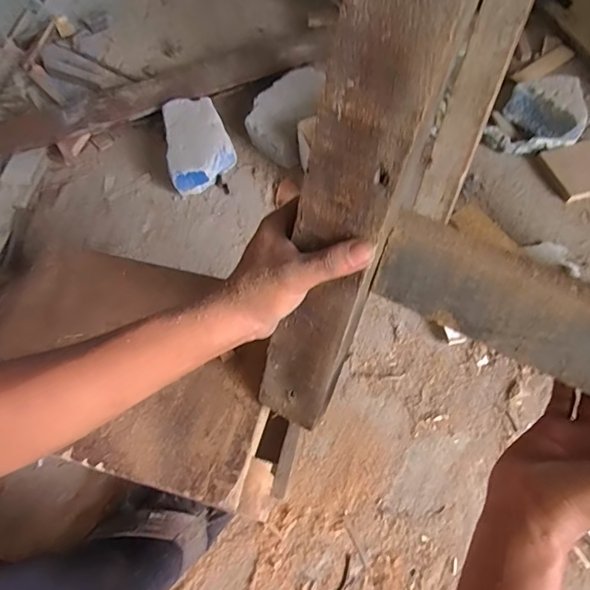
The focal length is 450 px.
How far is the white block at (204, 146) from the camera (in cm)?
87.1
